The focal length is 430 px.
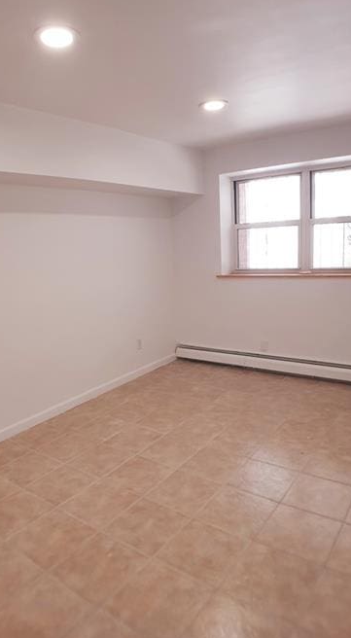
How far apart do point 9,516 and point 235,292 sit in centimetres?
320

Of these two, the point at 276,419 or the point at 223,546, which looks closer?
the point at 223,546

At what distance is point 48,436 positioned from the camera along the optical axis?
10.8 ft

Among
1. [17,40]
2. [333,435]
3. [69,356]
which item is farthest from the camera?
[69,356]

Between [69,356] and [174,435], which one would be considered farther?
[69,356]

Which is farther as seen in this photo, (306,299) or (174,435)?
(306,299)

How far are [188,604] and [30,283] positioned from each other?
8.34ft

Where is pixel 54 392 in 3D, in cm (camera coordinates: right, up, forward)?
(-104, -64, 370)

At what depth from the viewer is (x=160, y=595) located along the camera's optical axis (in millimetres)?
1769

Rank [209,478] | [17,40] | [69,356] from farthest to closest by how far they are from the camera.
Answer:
[69,356]
[209,478]
[17,40]

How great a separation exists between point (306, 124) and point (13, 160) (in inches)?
99.2

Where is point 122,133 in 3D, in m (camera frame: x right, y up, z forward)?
(-0.44, 1.54, 3.63)

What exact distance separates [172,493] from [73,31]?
94.4 inches

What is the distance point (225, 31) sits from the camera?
2001 millimetres

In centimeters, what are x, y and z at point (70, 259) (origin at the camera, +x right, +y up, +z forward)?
(-92, 52, 377)

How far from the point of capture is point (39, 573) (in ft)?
6.30

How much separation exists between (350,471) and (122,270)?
2788mm

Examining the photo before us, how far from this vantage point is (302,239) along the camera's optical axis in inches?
174

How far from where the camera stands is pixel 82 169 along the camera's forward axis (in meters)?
3.29

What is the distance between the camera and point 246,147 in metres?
4.38

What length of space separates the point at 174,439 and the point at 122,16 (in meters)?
2.56

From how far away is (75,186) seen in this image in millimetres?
3618

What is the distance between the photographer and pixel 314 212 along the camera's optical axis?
436cm
